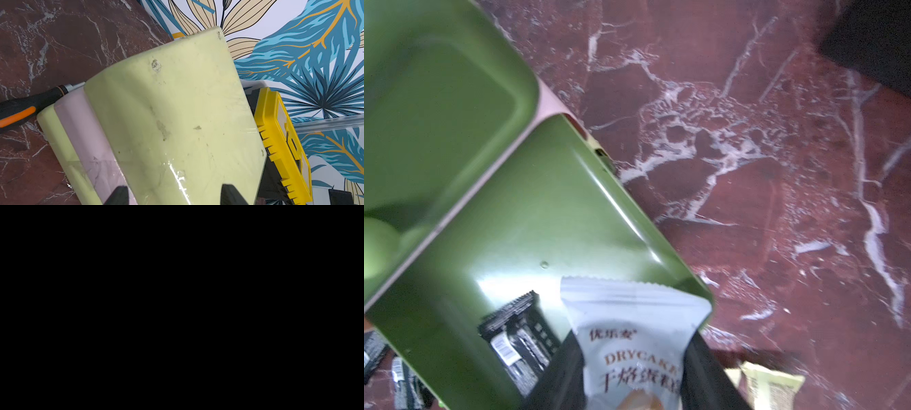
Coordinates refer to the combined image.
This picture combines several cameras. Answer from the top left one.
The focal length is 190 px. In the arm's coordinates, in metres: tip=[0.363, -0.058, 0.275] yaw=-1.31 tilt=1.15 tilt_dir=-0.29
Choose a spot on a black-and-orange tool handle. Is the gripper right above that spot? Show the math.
Black-and-orange tool handle: pixel (2, 118)
Spot straight below the gripper: (28, 183)
Offset right in the picture ~ -0.052 m
Offset up in the picture ~ 0.067 m
Picture right, in the arm's axes = (cos(yaw), sin(yaw)) = (cos(-1.31), sin(-1.31)) = (0.258, -0.966)
Picture up, in the arm's axes = (-sin(yaw), cos(yaw)) = (0.966, 0.258)
Move = offset right * picture right + offset up * picture up = -0.052 * (0.258, -0.966) + 0.067 * (0.966, 0.258) = (0.051, 0.068) m
Goal = tip + move = (0.363, -0.058) + (0.051, 0.068) = (0.414, 0.010) m
Length of the move = sqrt(0.051**2 + 0.068**2) = 0.085 m
Lined up (within 0.02 m)? 0.085 >= 0.02, so no
